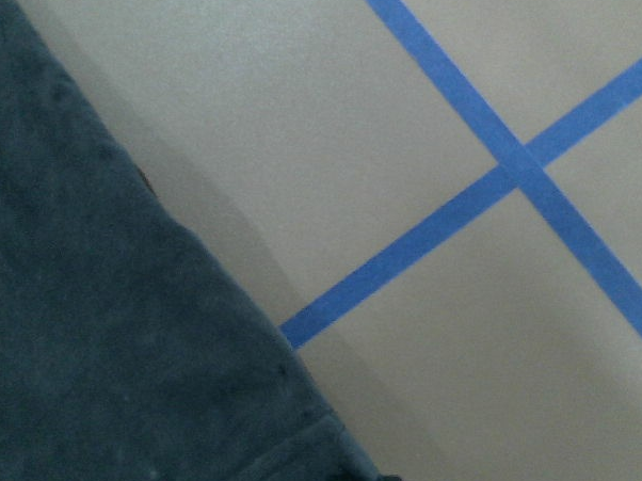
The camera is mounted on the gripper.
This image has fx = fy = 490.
Q: Point (380,109) is how far from the camera?
(a) 18 cm (b) 11 cm
A: (a)
Q: please estimate depth for point (597,353)
(a) 32 cm (b) 16 cm
A: (b)
Q: distance camera point (12,347)
(a) 18 cm (b) 8 cm
A: (a)
Q: need distance point (12,347) to point (535,67)
(a) 32 cm (b) 21 cm (c) 49 cm (d) 75 cm
A: (b)
Q: How far into the scene is point (535,67), counting from the camera?
(a) 39 cm (b) 17 cm (c) 26 cm
A: (b)
Q: From this vantage point, how far off is point (69,247)?
(a) 10 cm (b) 18 cm (c) 30 cm (d) 52 cm
A: (b)
Q: Quick one: depth of point (478,304)?
(a) 11 cm (b) 16 cm
A: (b)
Q: Tell me how far it is between point (249,227) and point (69,247).
(a) 12 cm (b) 6 cm (c) 22 cm (d) 39 cm
A: (b)
